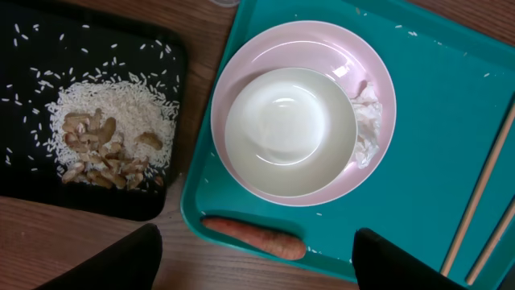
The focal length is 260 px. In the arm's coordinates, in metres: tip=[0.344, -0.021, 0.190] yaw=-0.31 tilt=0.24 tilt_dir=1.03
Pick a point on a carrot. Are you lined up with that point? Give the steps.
Carrot: pixel (253, 236)
Spot straight below the gripper: (247, 138)
Error right in the picture ≈ 0.006 m
Error up in the picture ≈ -0.111 m
Picture right, in the arm's axes = (cos(yaw), sin(yaw)) = (cos(-0.31), sin(-0.31)) = (0.952, -0.305)
Picture up, in the arm's axes = (-sin(yaw), cos(yaw)) = (0.305, 0.952)
Move = error right × picture right + error up × picture up = 0.006 × (0.952, -0.305) + (-0.111) × (0.305, 0.952) = (-0.028, -0.108) m
Target = tip + move = (0.344, -0.021) + (-0.028, -0.108) = (0.316, -0.129) m
Distance to move = √((-0.028)² + (-0.108)²) = 0.112 m
Lined up (within 0.02 m)? 0.112 ≥ 0.02, so no
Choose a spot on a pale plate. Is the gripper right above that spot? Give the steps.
Pale plate: pixel (241, 65)
Spot straight below the gripper: (247, 138)
Error right in the picture ≈ -0.006 m
Error up in the picture ≈ 0.072 m
Picture right, in the arm's axes = (cos(yaw), sin(yaw)) = (cos(-0.31), sin(-0.31)) = (0.952, -0.305)
Picture up, in the arm's axes = (-sin(yaw), cos(yaw)) = (0.305, 0.952)
Move = error right × picture right + error up × picture up = -0.006 × (0.952, -0.305) + 0.072 × (0.305, 0.952) = (0.016, 0.070) m
Target = tip + move = (0.344, -0.021) + (0.016, 0.070) = (0.360, 0.049) m
Distance to move = √(0.016² + 0.070²) = 0.072 m
Lined up (within 0.02 m)? 0.072 ≥ 0.02, so no
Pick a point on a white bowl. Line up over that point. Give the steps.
White bowl: pixel (290, 132)
Spot straight below the gripper: (247, 138)
Error right in the picture ≈ 0.046 m
Error up in the picture ≈ 0.005 m
Picture right, in the arm's axes = (cos(yaw), sin(yaw)) = (cos(-0.31), sin(-0.31)) = (0.952, -0.305)
Picture up, in the arm's axes = (-sin(yaw), cos(yaw)) = (0.305, 0.952)
Move = error right × picture right + error up × picture up = 0.046 × (0.952, -0.305) + 0.005 × (0.305, 0.952) = (0.045, -0.009) m
Target = tip + move = (0.344, -0.021) + (0.045, -0.009) = (0.389, -0.030) m
Distance to move = √(0.045² + (-0.009)²) = 0.046 m
Lined up before moving (within 0.02 m)? 0.046 ≥ 0.02, so no
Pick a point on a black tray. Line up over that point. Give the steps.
Black tray: pixel (33, 193)
Spot straight below the gripper: (247, 138)
Error right in the picture ≈ -0.231 m
Error up in the picture ≈ -0.060 m
Picture right, in the arm's axes = (cos(yaw), sin(yaw)) = (cos(-0.31), sin(-0.31)) = (0.952, -0.305)
Picture up, in the arm's axes = (-sin(yaw), cos(yaw)) = (0.305, 0.952)
Move = error right × picture right + error up × picture up = -0.231 × (0.952, -0.305) + (-0.060) × (0.305, 0.952) = (-0.238, 0.013) m
Target = tip + move = (0.344, -0.021) + (-0.238, 0.013) = (0.106, -0.008) m
Distance to move = √((-0.238)² + 0.013²) = 0.238 m
Lined up before moving (within 0.02 m)? 0.238 ≥ 0.02, so no
